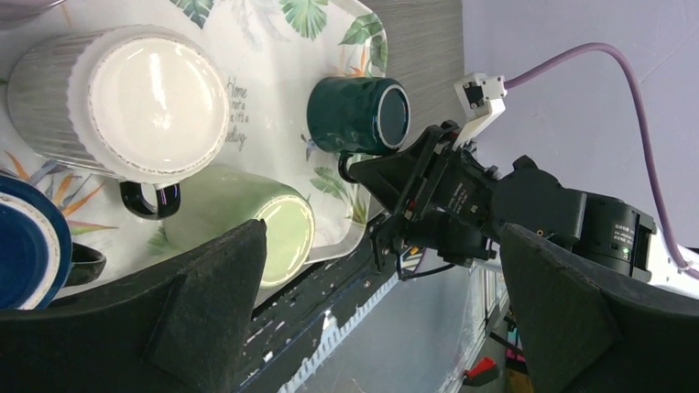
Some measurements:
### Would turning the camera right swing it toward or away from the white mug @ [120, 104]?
away from

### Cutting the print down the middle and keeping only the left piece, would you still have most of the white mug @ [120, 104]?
yes

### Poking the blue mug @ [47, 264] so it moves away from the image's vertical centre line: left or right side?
right

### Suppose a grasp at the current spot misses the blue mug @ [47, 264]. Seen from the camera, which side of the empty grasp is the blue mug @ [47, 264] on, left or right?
left

